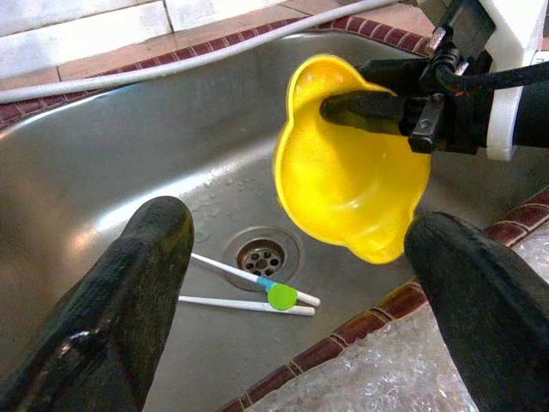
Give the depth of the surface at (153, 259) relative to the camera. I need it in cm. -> Roughly 7.3 centimeters from the viewpoint.
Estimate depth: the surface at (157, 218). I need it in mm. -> It's about 88 millimeters away.
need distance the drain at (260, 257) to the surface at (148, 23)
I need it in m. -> 0.291 meters
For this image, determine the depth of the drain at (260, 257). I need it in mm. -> Looks like 362 millimeters.
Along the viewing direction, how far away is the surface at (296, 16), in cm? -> Looks like 40.6 centimeters.
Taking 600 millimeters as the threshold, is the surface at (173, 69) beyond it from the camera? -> no
